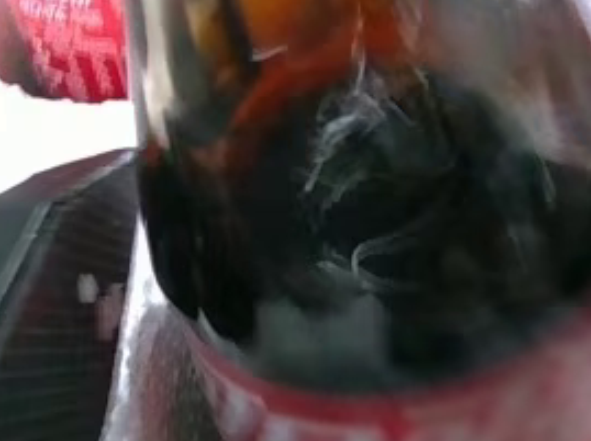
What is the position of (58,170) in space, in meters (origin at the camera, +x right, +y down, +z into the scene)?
(-0.022, -0.005, 0.083)

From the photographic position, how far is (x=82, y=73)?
0.440ft

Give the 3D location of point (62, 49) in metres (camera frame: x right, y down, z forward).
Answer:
(-0.036, -0.027, 0.134)

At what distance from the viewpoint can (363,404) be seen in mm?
73

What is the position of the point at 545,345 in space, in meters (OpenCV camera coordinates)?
(0.021, 0.011, 0.074)

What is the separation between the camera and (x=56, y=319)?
7.2 centimetres

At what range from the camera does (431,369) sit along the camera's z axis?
0.07 m

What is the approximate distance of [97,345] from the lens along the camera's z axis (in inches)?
3.05

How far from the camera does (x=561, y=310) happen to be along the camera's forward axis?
75 mm

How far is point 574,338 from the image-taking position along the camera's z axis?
7.6 centimetres

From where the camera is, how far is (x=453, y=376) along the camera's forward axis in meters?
0.07

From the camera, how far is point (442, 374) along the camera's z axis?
0.235 feet
